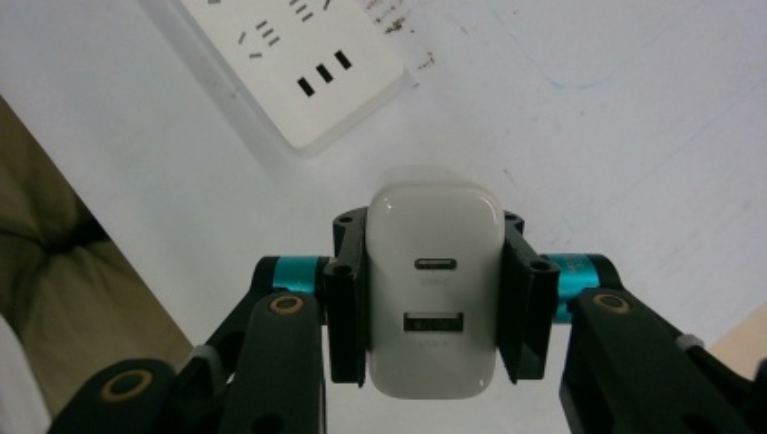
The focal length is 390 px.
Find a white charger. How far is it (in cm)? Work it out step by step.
Location: (435, 216)
Endpoints: (369, 283), (498, 283)
Size in the image = 498 − 369 = 129 px
Physical size ≈ 2.9 cm
Distance from the camera = focal length × physical size ÷ size in the image = 390 × 2.9 ÷ 129 = 8.8 cm
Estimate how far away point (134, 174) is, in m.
0.259
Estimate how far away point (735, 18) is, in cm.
27.9
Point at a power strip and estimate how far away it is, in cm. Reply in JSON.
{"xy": [304, 49], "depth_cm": 23.7}
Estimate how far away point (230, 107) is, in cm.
26.3
